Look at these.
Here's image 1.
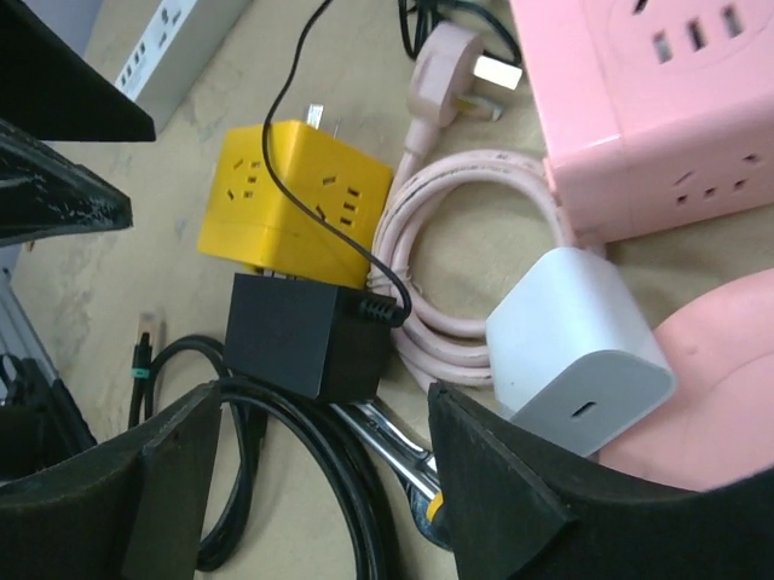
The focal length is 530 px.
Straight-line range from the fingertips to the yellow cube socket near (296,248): 7 cm.
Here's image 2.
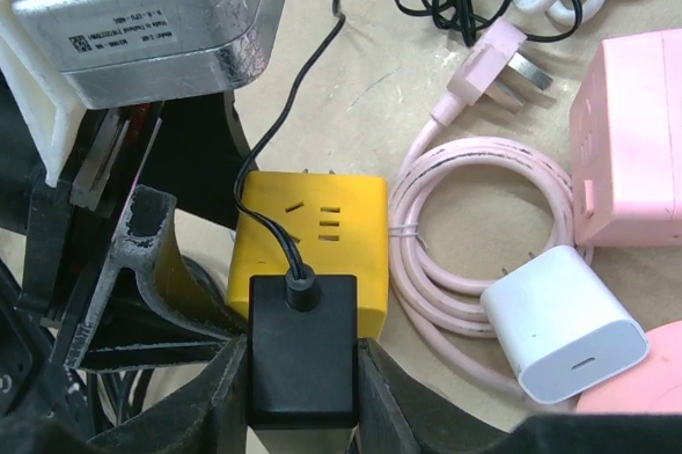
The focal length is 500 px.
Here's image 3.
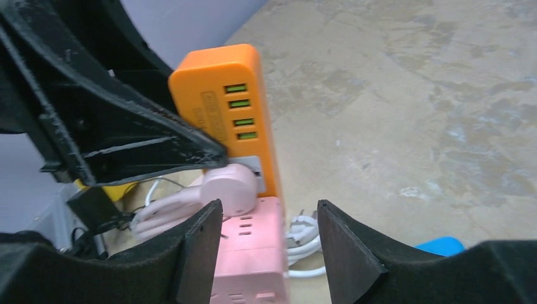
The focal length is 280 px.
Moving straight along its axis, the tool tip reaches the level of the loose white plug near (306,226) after 8 cm.
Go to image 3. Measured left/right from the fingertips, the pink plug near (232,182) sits 2 cm left.
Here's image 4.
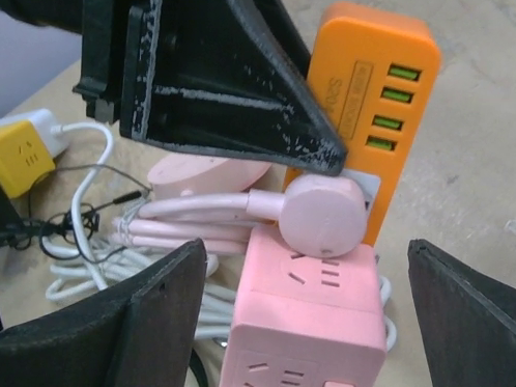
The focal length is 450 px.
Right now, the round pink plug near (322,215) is 4 cm from the gripper tips.
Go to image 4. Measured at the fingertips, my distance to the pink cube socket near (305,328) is 3 cm.
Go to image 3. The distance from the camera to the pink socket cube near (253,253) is 16 cm.
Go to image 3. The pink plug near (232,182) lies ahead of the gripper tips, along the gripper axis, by 2 cm.
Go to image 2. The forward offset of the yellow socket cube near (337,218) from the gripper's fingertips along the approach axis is 6 cm.
